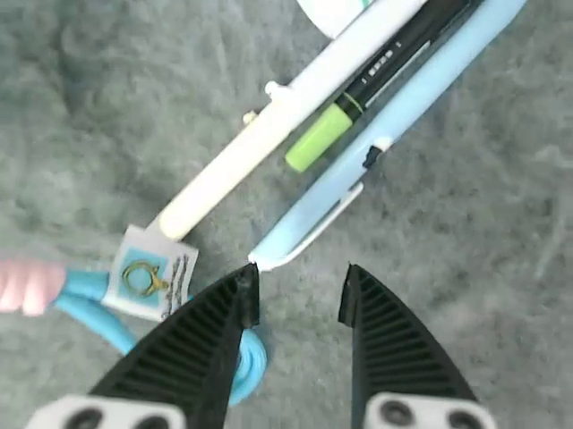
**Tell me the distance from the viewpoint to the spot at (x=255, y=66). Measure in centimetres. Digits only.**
13.9

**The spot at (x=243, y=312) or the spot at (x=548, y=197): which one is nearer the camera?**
spot at (x=243, y=312)

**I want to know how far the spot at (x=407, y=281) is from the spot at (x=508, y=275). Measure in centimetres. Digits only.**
4.0

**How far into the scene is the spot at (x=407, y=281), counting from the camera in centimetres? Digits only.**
16.1

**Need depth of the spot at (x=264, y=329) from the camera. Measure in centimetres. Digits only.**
16.6

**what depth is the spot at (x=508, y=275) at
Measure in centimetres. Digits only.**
16.1

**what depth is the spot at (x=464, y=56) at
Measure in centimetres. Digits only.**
13.3

